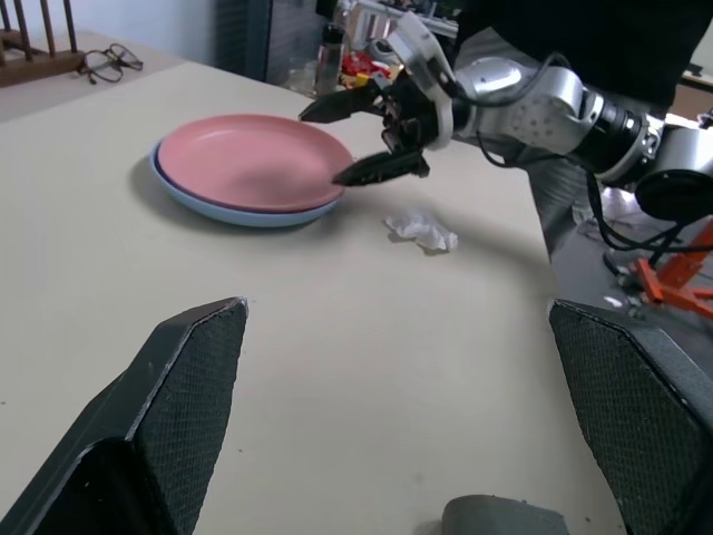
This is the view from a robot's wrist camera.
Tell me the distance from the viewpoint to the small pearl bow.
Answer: I can't see the small pearl bow here.
Where in the image do you see a light blue plate, and how far from the camera (in mm)?
Answer: [238, 215], 366 mm
